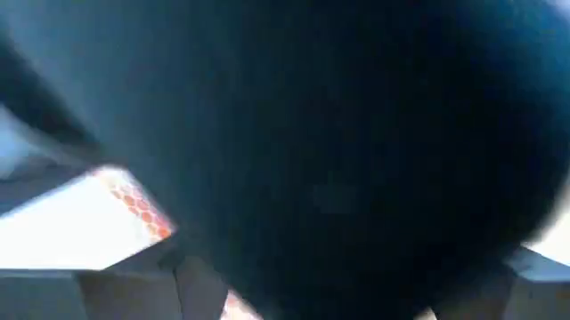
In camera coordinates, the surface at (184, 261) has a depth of 0.061 metres.
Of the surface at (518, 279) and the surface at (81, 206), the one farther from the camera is the surface at (81, 206).
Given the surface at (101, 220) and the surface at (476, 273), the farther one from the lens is the surface at (101, 220).
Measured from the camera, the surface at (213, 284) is 0.075 metres away.
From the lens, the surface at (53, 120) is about 0.063 metres away.
